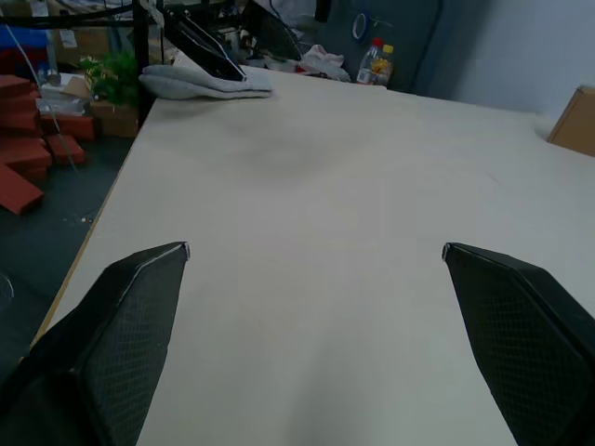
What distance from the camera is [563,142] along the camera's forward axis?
63.5 cm

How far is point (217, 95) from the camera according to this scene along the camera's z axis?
43.2 cm

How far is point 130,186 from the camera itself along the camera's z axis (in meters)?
0.272

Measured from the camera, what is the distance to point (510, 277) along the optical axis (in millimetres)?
72

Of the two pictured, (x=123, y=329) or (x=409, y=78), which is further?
(x=409, y=78)

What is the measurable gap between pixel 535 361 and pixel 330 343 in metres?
0.120

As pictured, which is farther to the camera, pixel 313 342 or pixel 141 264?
pixel 313 342

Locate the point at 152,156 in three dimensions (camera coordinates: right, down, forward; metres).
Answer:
(-0.127, -0.055, 0.319)

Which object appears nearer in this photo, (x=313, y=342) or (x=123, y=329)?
(x=123, y=329)

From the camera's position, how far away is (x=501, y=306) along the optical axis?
0.075 m

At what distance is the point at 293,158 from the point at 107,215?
18.4 centimetres

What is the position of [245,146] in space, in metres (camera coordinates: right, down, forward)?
(-0.052, -0.074, 0.371)

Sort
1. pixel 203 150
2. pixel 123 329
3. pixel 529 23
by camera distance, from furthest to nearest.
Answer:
pixel 529 23 > pixel 203 150 > pixel 123 329

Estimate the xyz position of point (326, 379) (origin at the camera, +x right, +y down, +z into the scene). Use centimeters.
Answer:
(1.3, 7.0, 15.9)

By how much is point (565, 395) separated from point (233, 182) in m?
0.271

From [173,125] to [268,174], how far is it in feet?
0.423

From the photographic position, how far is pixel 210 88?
42.7 cm

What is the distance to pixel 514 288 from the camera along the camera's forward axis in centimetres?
7.1

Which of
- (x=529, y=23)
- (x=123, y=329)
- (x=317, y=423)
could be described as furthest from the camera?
(x=529, y=23)

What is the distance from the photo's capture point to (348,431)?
0.141 meters

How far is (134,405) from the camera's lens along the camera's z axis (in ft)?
0.219

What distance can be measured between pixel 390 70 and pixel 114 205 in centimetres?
97.5

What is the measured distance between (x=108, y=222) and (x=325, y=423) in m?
0.177
